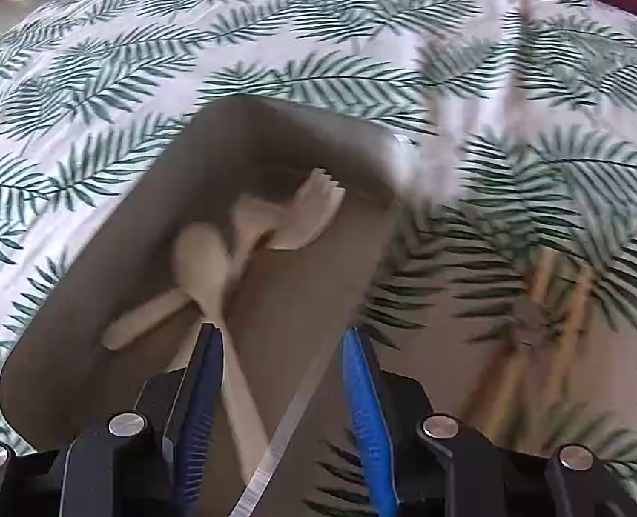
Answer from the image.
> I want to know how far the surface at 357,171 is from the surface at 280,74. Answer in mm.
146mm.
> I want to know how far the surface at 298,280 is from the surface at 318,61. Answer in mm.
205mm.
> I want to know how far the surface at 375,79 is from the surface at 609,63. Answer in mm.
245mm.
